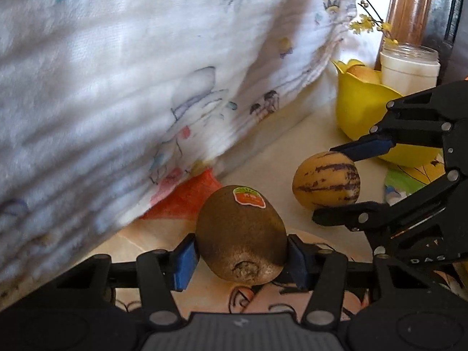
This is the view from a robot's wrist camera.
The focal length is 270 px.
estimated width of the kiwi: 1.9 inches
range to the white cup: 9.9 inches
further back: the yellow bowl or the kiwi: the yellow bowl
